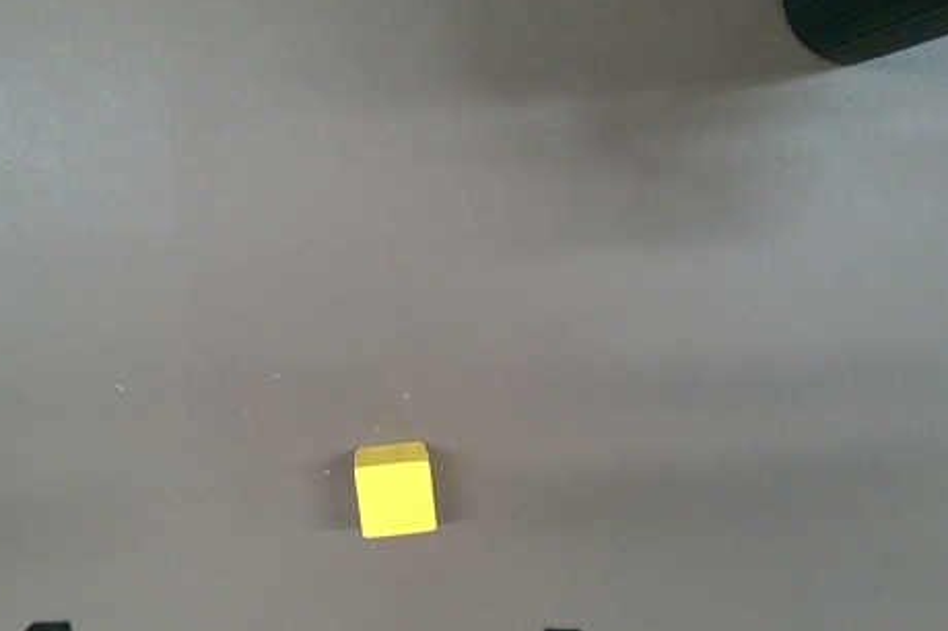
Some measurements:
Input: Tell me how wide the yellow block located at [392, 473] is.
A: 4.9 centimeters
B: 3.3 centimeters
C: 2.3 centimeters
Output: A
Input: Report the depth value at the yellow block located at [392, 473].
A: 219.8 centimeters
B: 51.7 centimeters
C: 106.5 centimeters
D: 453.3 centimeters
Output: B
